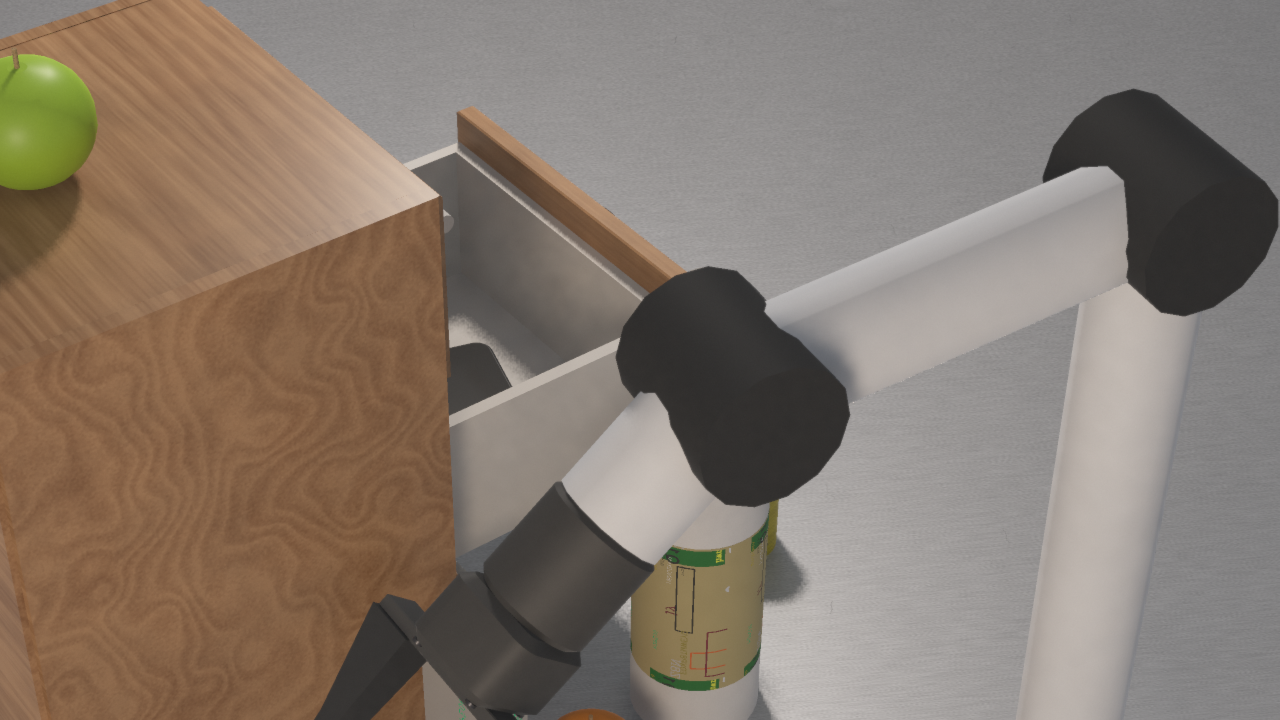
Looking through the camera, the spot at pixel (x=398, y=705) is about 1.3 meters away.
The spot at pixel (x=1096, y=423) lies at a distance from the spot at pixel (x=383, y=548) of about 0.4 meters.
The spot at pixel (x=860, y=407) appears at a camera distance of 1.6 meters.
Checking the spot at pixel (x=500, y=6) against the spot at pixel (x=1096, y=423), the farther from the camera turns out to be the spot at pixel (x=500, y=6).
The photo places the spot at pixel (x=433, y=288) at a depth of 1.2 meters.
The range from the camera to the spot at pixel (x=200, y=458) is 1.1 meters.
